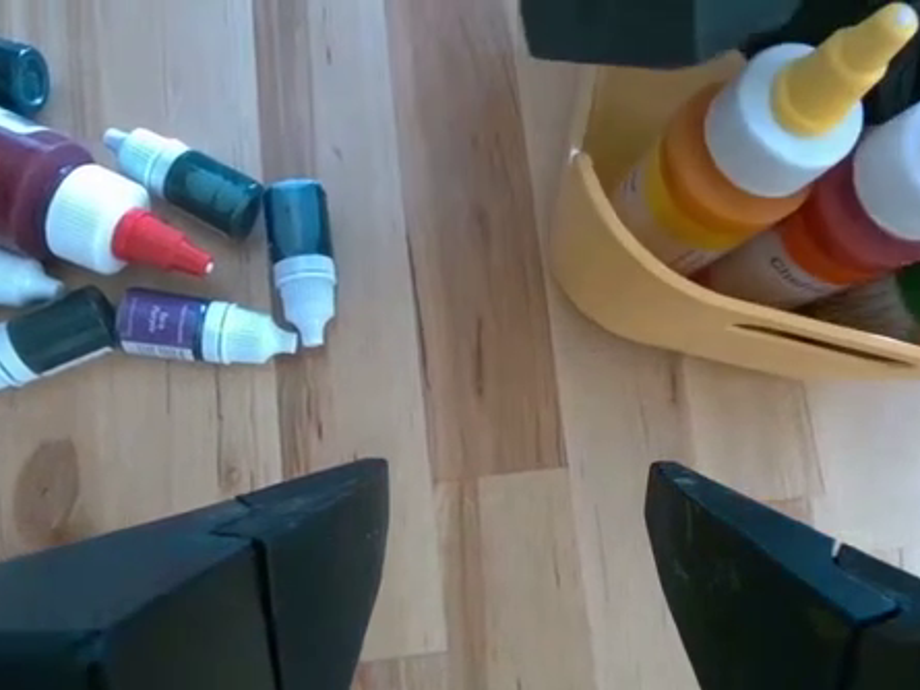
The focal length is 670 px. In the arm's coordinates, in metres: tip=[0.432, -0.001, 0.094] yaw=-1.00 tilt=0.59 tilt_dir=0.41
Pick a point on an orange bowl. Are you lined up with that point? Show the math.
Orange bowl: at (761, 310)
Going straight down, the gripper lands at: (461, 506)
Error right in the image ≈ 0.061 m
Error up in the image ≈ 0.042 m
Image right, in the arm's axes = (cos(yaw), sin(yaw)) = (cos(-1.00), sin(-1.00)) = (0.540, -0.841)
Image up, in the arm's axes = (-sin(yaw), cos(yaw)) = (0.841, 0.540)
Move = error right × image right + error up × image up = 0.061 × (0.540, -0.841) + 0.042 × (0.841, 0.540) = (0.068, -0.029) m
Goal = tip + move = (0.432, -0.001) + (0.068, -0.029) = (0.500, -0.030) m
Length of the move = √(0.068² + (-0.029)²) = 0.074 m
Lined up (within 0.02 m)? 0.074 ≥ 0.02, so no
